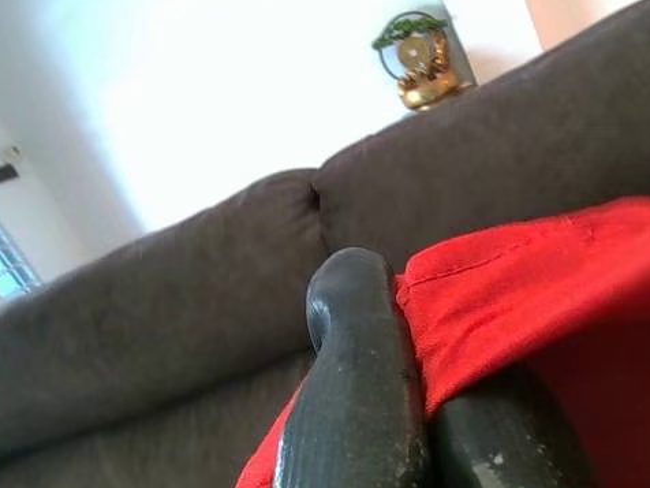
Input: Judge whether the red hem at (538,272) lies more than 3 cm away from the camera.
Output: Yep
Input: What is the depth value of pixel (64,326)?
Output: 72.9 cm
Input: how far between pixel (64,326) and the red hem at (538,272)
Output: 75.5 cm
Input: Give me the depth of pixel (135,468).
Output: 74.8 cm
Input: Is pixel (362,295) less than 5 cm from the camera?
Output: Nope
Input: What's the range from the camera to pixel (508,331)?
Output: 6.1 cm
